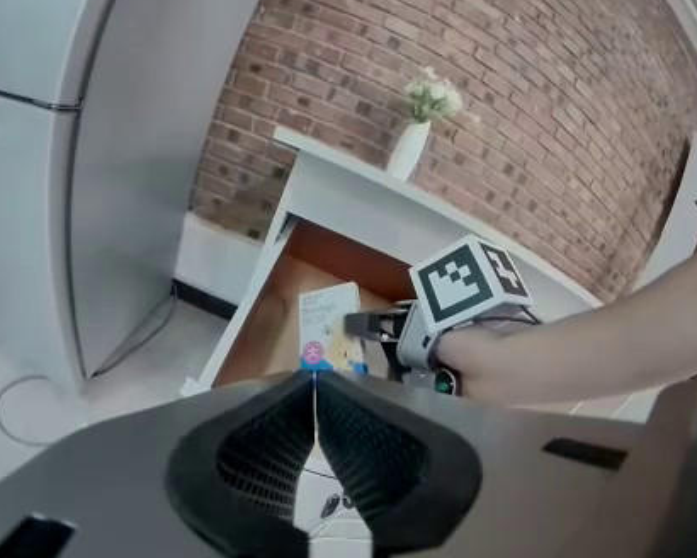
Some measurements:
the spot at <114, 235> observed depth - 427 millimeters
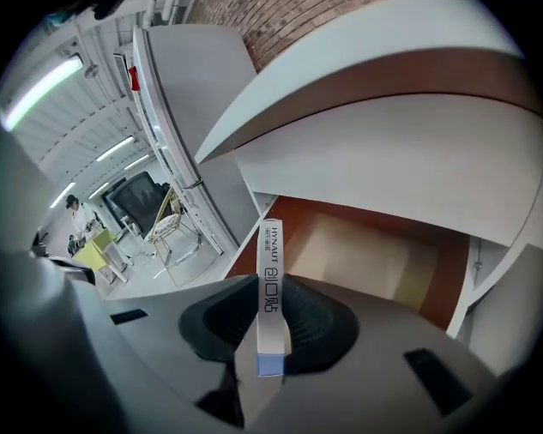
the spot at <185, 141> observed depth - 392 millimeters
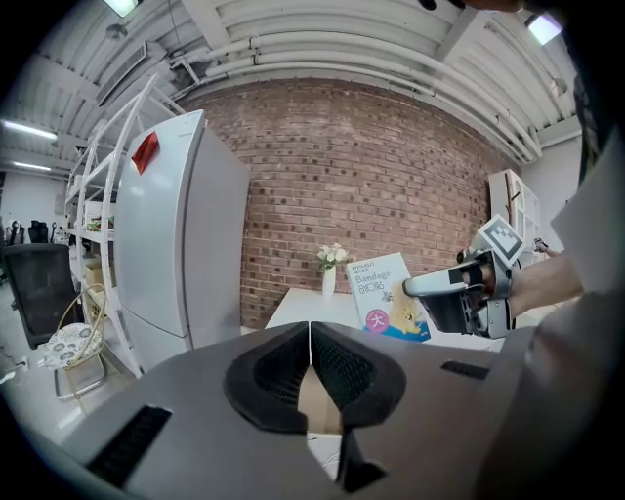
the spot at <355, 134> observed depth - 904 millimeters
